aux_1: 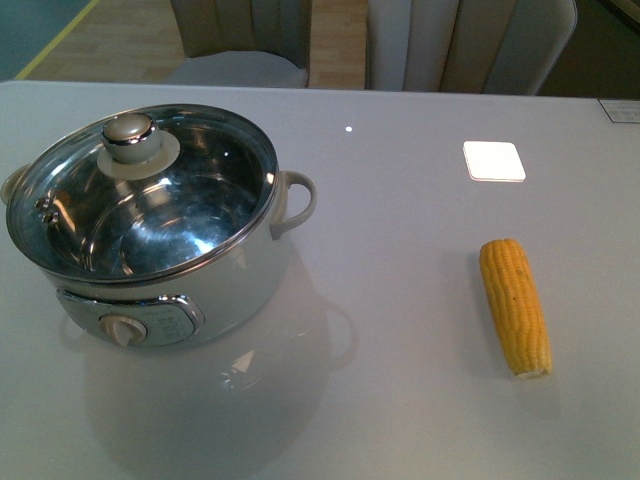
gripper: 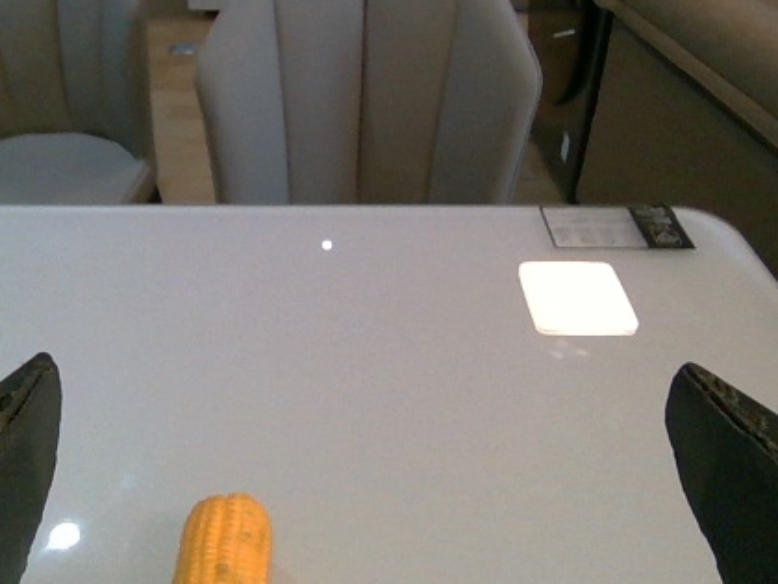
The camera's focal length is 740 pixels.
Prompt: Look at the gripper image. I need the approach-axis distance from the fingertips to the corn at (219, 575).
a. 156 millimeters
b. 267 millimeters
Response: a.

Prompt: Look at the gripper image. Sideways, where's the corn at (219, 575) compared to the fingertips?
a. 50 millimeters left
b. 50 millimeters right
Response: a.

